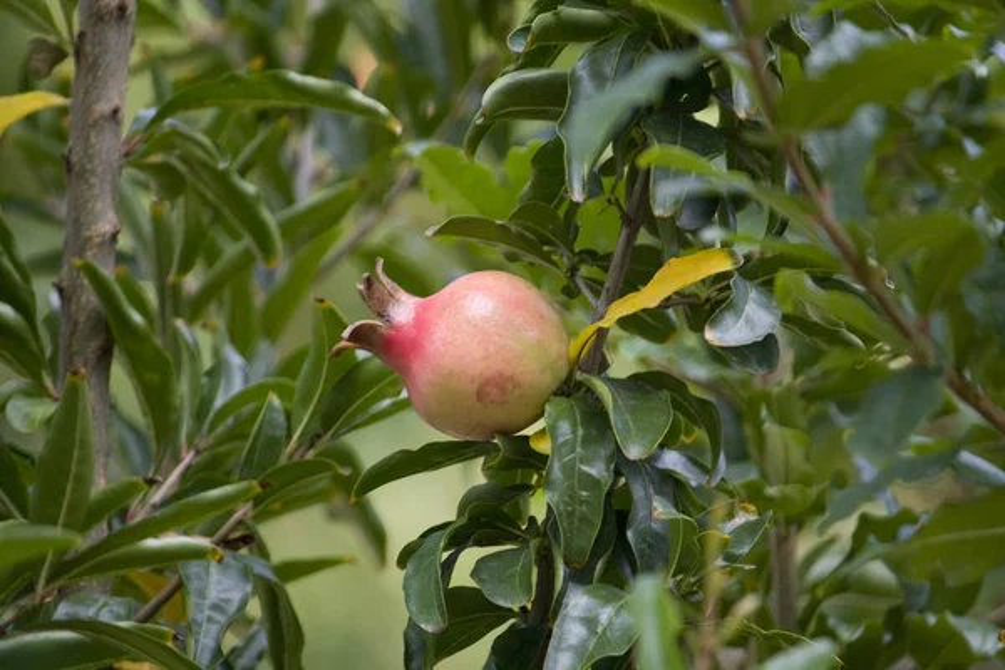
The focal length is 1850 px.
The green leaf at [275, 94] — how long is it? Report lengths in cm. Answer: 9
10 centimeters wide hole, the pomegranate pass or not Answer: Yes
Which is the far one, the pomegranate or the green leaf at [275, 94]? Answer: green leaf
